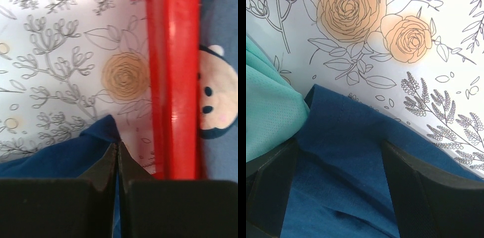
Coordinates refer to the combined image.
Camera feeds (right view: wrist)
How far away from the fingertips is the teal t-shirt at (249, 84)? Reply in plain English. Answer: Straight-line range from the fingertips to the teal t-shirt at (249, 84): 75 millimeters.
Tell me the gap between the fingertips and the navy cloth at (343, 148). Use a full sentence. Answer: The straight-line distance between the gripper tips and the navy cloth at (343, 148) is 6 millimeters.
